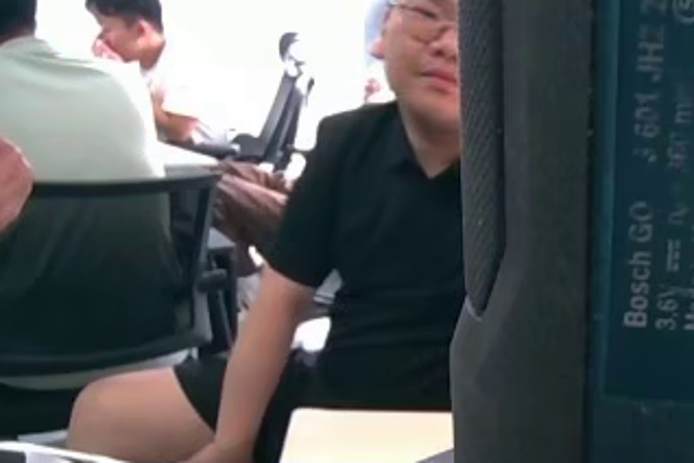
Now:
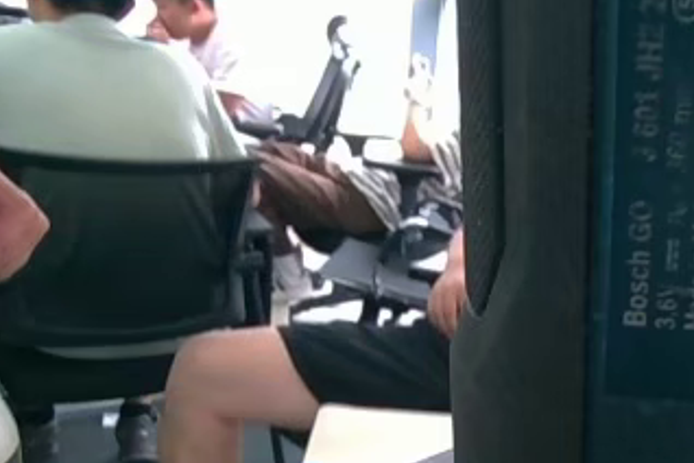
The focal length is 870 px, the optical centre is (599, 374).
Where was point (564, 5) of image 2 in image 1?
on the gripper
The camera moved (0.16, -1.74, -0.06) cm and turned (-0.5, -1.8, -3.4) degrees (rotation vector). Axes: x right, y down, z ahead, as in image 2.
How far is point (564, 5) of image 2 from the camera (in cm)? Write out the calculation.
Same point in image 1: it moves with the camera, so can't triangulate
Depth ≈ 5.7 cm
